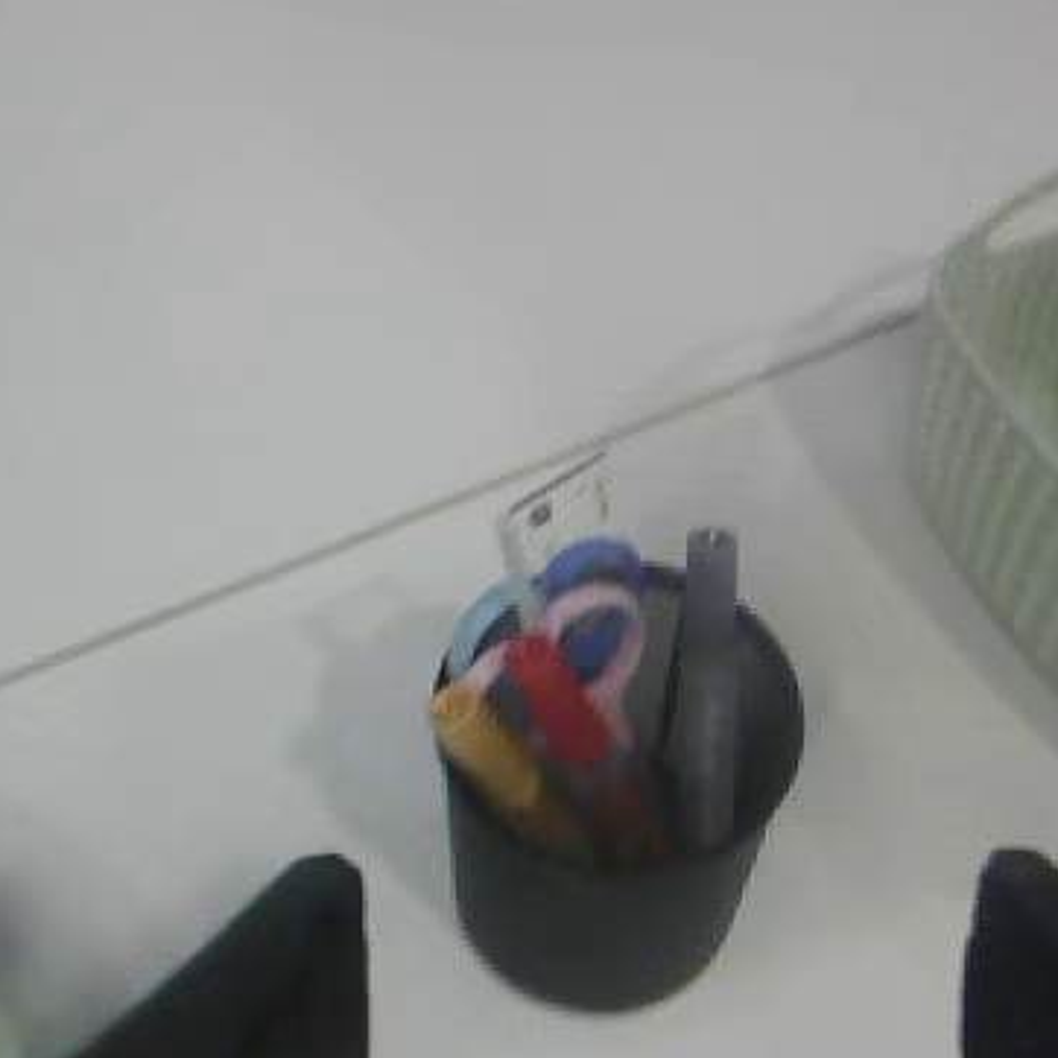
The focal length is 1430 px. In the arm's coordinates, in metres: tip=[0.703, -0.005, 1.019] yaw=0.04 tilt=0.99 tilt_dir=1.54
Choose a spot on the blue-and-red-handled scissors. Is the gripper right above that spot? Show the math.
Blue-and-red-handled scissors: at (562, 653)
Where the gripper would land: below the image
Gap right in the image: about -0.004 m
Gap up in the image: about 0.123 m
Image right, in the arm's axes = (cos(yaw), sin(yaw)) = (cos(0.04), sin(0.04)) = (0.999, 0.040)
Image up, in the arm's axes = (-sin(yaw), cos(yaw)) = (-0.040, 0.999)
Move = gap right * image right + gap up * image up = -0.004 * (0.999, 0.040) + 0.123 * (-0.040, 0.999) = (-0.009, 0.123) m
Goal = tip + move = (0.703, -0.005) + (-0.009, 0.123) = (0.694, 0.118) m
Length of the move = sqrt((-0.009)^2 + 0.123^2) = 0.123 m
Lined up (within 0.02 m)? 0.123 >= 0.02, so no
